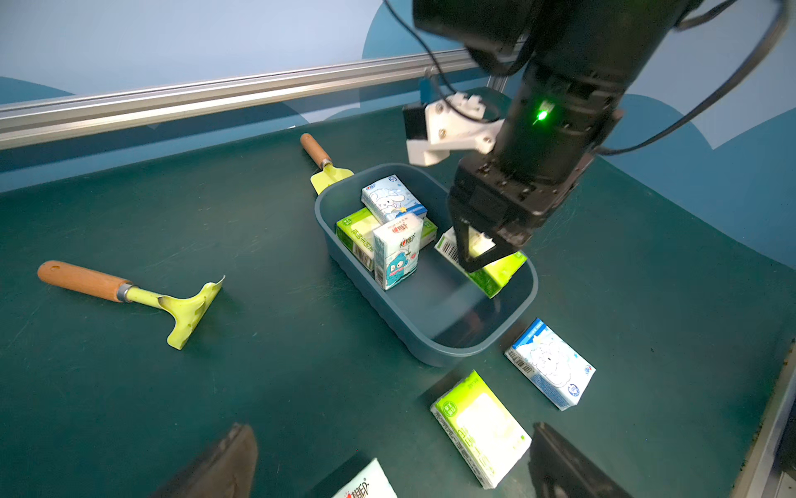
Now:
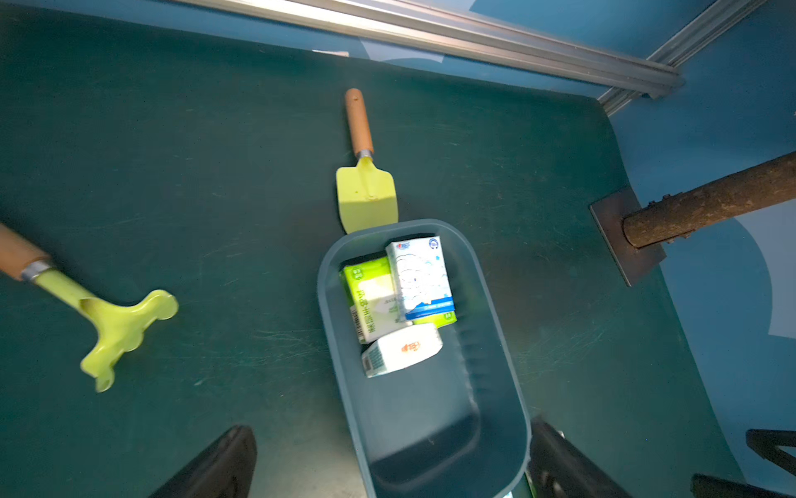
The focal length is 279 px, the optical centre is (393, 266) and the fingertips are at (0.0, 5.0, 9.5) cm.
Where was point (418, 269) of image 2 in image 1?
[388, 195]
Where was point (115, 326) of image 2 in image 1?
[185, 313]
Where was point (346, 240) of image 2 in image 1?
[324, 195]
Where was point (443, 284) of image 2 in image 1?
[410, 198]
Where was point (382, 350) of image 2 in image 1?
[380, 237]
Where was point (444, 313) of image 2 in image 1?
[419, 214]
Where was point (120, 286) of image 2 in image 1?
[181, 291]
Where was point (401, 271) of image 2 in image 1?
[376, 200]
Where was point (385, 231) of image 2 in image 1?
[353, 184]
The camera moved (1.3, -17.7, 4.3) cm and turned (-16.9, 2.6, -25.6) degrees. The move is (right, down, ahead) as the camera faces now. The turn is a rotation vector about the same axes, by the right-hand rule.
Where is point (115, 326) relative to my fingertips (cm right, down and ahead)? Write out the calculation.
Match in image 1: (185, 313)
Lens distortion: small
Without the rotation = (185, 313) rotated by (16.9, -2.6, 25.6) degrees = (174, 127)
Shift in y = 127 - 326 = -199 px
Pixels from centre = 127 - 266 = -139 px
Depth = (focal length * move down - pixels from centre * move ahead) / shift = (279 * (-17.7) - (-139) * 4.3) / (-199) = (-4938.3 - (-597.7)) / (-199) = -4340.6 / (-199) = 21.8 cm
Right of the camera: about -21.8 cm
Down from the camera: about 4.3 cm
From the fingertips = (right, down, depth) - fingertips = (-21.8, 4.3, 21.8) - (0.0, 5.0, 9.5) = (-21.8, -0.7, 12.3) cm
Between the fingers? no
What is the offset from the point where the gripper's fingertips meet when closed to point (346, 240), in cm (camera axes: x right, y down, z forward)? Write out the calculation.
Match in image 1: (324, 195)
Lens distortion: small
Without the rotation = (324, 195) rotated by (16.9, -2.6, 25.6) degrees = (363, 67)
Shift in y = 67 - 240 = -173 px
Pixels from centre = 67 - 266 = -199 px
Depth = (focal length * move down - pixels from centre * move ahead) / shift = (279 * (-17.7) - (-199) * 4.3) / (-173) = (-4938.3 - (-855.7)) / (-173) = -4082.6 / (-173) = 23.6 cm
Right of the camera: about -4.0 cm
Down from the camera: about -2.0 cm
From the fingertips = (right, down, depth) - fingertips = (-4.0, -2.0, 23.6) - (0.0, 5.0, 9.5) = (-4.0, -7.0, 14.1) cm
Between the fingers? no
